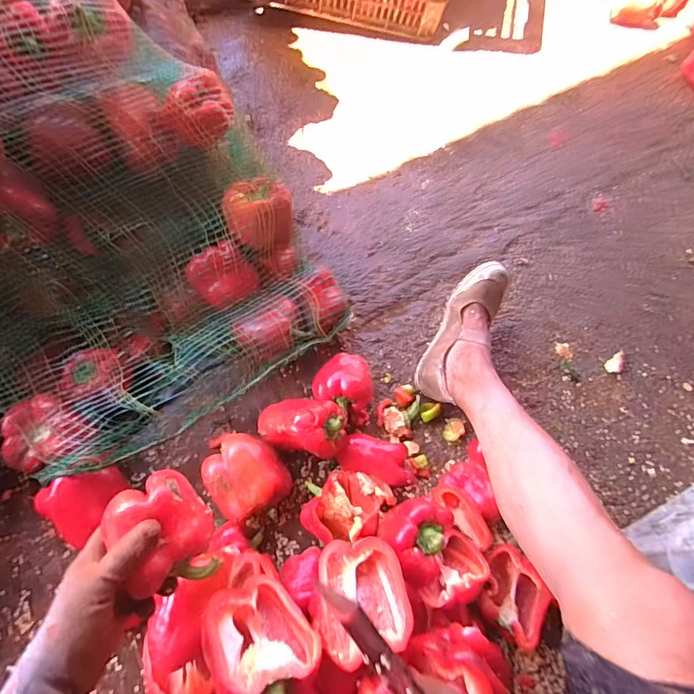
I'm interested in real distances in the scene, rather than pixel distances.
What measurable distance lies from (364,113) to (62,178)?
69.2cm

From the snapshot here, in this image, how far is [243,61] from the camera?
3.423 feet

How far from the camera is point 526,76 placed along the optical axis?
105.1 centimetres

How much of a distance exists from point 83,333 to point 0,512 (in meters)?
0.273

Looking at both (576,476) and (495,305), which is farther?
(495,305)

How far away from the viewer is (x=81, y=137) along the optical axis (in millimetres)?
505

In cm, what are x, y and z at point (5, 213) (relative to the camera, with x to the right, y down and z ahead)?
(-38.5, -15.1, 50.0)

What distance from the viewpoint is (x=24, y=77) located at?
0.475 m

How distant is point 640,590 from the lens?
0.366 metres

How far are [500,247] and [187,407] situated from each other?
0.644 metres

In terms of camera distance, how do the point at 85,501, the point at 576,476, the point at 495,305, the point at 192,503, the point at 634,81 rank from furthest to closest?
the point at 634,81
the point at 495,305
the point at 85,501
the point at 576,476
the point at 192,503

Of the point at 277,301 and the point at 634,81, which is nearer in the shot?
the point at 277,301

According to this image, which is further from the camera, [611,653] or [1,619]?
[1,619]

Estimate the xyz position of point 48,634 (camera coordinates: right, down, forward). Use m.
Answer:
(-0.214, 0.207, 0.319)

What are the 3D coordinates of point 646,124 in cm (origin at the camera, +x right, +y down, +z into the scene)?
(68.2, -50.6, 100.8)

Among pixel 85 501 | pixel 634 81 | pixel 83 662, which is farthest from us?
pixel 634 81

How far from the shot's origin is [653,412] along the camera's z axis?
0.739m

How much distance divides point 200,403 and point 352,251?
406 millimetres

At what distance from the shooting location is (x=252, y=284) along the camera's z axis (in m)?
0.633

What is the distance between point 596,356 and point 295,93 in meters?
0.845

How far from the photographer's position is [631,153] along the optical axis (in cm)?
98.0

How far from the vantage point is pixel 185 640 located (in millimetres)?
447

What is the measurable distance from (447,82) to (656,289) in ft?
2.132
